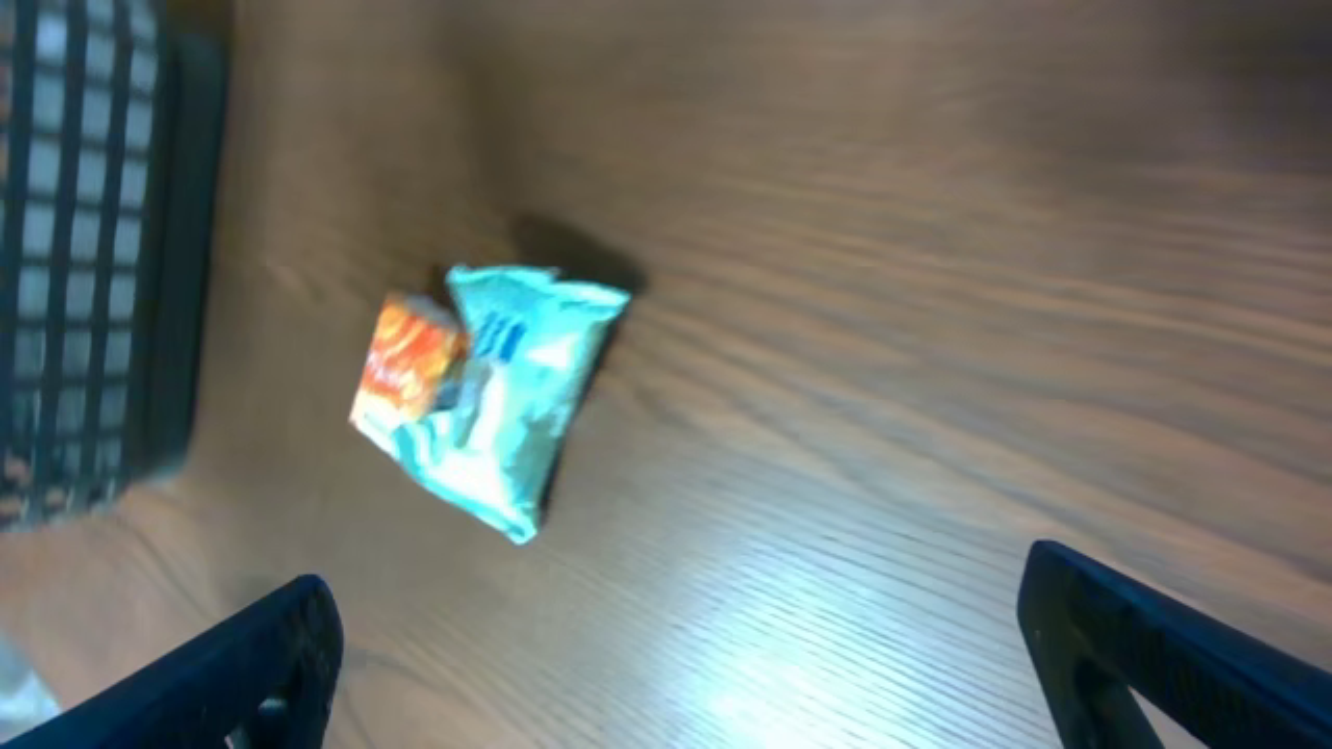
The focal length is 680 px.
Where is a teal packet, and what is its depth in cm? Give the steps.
Pixel: (479, 448)
Edges: (453, 501), (544, 271)
Size in the image = sqrt((544 - 453)^2 + (501 - 271)^2) = 247 px
Physical size ≈ 11.2 cm
Distance = focal length * physical size / size in the image = 680 * 11.2 / 247 = 30.8 cm
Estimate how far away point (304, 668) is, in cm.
8.5
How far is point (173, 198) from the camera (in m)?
0.438
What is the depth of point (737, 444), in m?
0.272
